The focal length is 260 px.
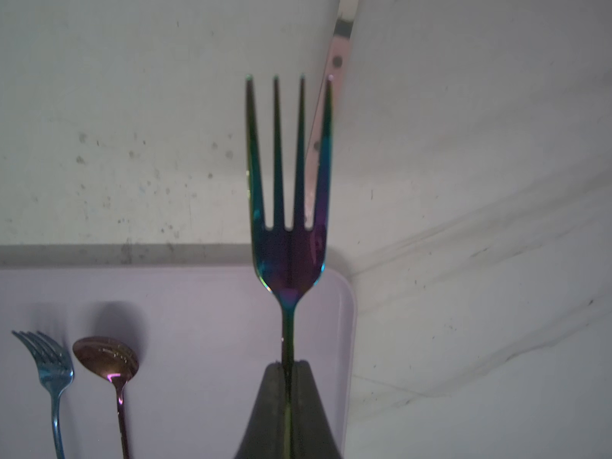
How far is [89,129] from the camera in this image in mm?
152

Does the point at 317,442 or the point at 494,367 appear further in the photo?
the point at 494,367

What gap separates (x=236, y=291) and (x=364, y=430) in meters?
0.17

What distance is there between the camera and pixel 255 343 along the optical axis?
0.20 metres

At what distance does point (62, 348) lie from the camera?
177mm

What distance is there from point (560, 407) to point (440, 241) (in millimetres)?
219

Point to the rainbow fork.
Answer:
[288, 253]

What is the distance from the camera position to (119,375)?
0.18 meters

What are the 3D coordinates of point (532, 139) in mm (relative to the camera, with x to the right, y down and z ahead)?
(166, -62, 199)

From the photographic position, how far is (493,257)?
216 millimetres

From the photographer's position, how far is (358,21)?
16.4cm

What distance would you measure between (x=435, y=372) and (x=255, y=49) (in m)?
0.28

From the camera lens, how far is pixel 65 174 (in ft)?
0.51

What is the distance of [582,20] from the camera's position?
18.6cm

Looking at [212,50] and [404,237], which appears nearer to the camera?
[212,50]

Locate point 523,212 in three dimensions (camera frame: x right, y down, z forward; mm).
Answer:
(170, -12, 211)

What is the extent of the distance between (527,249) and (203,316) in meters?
0.26

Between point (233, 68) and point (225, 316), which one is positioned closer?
point (233, 68)
